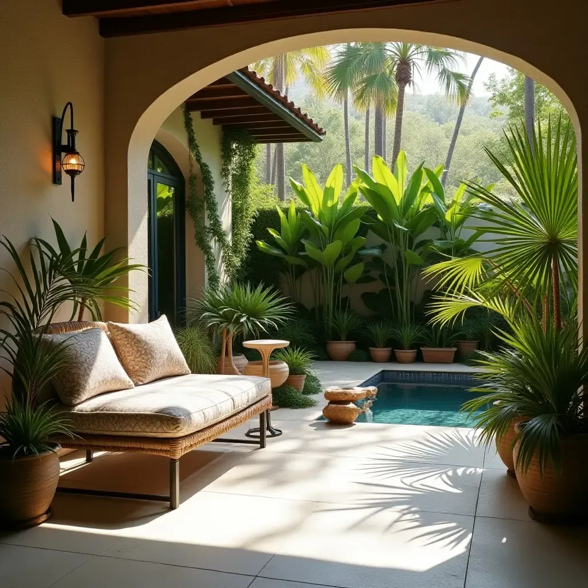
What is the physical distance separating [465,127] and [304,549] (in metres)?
39.1

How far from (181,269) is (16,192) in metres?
4.33

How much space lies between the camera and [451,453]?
494cm

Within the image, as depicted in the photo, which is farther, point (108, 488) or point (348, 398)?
point (348, 398)

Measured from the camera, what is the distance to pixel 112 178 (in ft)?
18.3

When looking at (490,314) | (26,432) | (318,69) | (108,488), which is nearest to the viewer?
(26,432)

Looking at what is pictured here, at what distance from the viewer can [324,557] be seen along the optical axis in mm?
3068

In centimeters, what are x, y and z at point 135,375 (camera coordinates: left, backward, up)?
(111, -459, -58)

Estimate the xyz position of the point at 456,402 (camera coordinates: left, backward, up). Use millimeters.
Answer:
(-1955, -7832, -1307)

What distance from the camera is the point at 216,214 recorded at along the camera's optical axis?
8977 millimetres

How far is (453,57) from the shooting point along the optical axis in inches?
760

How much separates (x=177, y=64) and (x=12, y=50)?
1.36 m

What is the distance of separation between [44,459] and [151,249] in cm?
469

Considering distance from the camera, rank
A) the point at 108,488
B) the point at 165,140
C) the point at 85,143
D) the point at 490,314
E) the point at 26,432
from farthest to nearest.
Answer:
the point at 490,314, the point at 165,140, the point at 85,143, the point at 108,488, the point at 26,432

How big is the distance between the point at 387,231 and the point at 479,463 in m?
6.32

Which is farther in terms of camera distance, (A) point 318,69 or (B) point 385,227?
(A) point 318,69

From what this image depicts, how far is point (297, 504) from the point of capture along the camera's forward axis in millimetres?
3820

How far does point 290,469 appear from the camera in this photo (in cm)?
455

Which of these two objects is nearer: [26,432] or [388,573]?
[388,573]

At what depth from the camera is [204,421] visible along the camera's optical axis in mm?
3891

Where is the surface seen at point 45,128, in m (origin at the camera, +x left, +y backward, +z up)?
(1.83, -4.81, 1.22)

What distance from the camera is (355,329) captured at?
35.9 ft

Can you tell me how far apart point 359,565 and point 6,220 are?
317 cm
